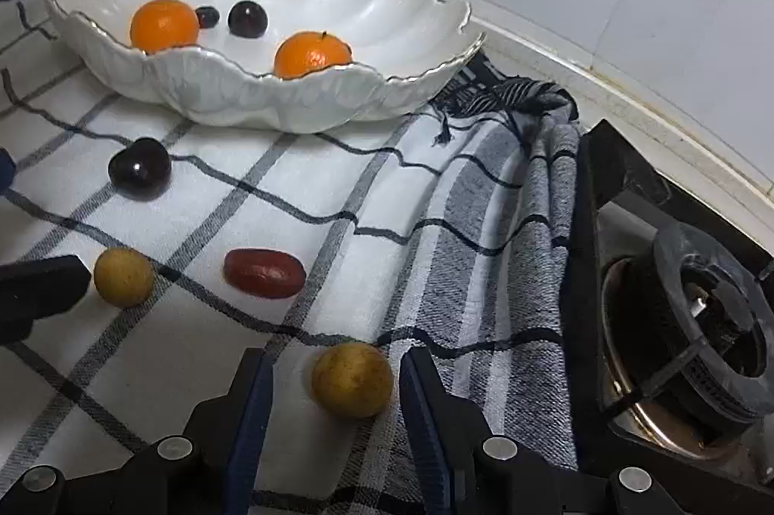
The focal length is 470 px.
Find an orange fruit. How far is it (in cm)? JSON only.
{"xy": [301, 54], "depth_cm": 25.0}
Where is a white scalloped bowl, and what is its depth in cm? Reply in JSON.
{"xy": [410, 41], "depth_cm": 32.6}
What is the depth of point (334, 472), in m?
0.139
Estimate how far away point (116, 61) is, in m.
0.184
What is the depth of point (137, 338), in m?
0.156
